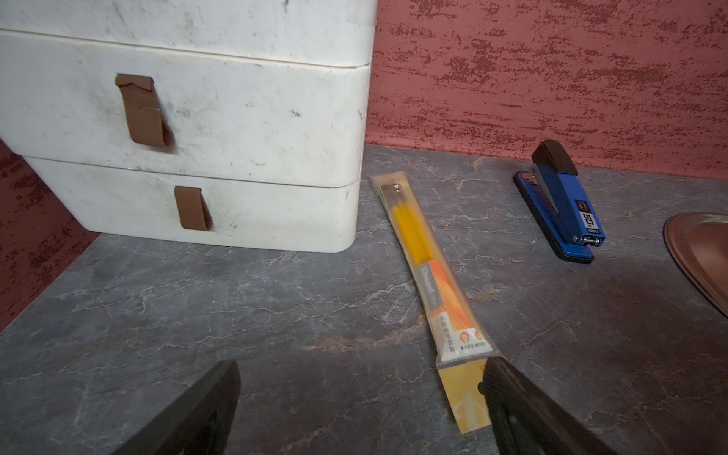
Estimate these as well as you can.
In camera coordinates, the surface at [188, 265] has a depth of 8.9 inches.
The surface at [521, 84] is at a depth of 14.9 inches.
The surface at [159, 188] has a depth from the camera of 7.9 inches.
The estimated distance from the surface at [88, 19] to the surface at [159, 188] is 4.0 inches.
The z-distance from the camera to the surface at [88, 19] is 5.2 inches.
From the camera's viewpoint, the closer of the surface at [117, 90] and the surface at [400, 174] is the surface at [117, 90].
